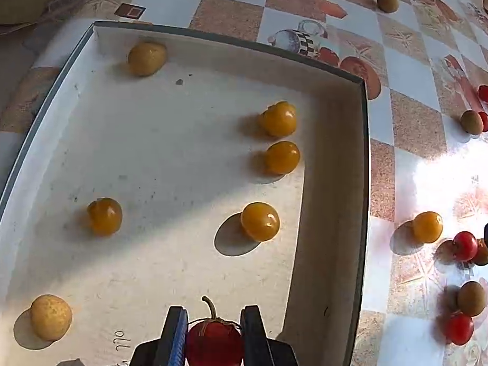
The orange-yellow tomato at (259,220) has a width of 0.023 m.
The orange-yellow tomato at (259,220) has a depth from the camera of 0.182 m.
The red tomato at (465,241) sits 0.194 m from the camera.
